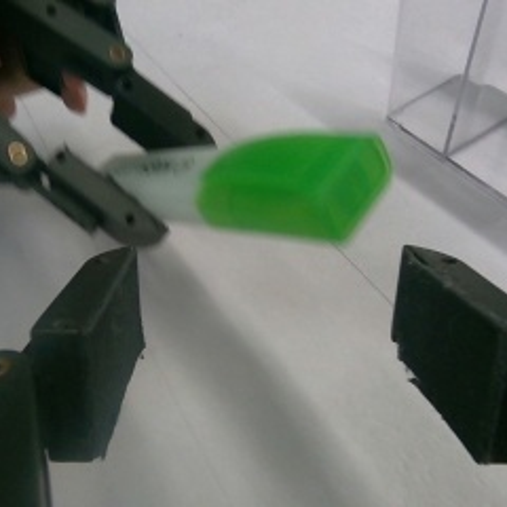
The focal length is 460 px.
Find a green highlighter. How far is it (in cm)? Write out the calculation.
Position in the image: (227, 197)
Edges: (247, 142), (247, 229)
Size in the image = 229 - 142 = 87 px
Real size ≈ 2.2 cm
Distance = focal length * real size / size in the image = 460 * 2.2 / 87 = 11.6 cm
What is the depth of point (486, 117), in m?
0.20
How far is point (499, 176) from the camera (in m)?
0.21
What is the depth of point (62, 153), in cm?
13.1
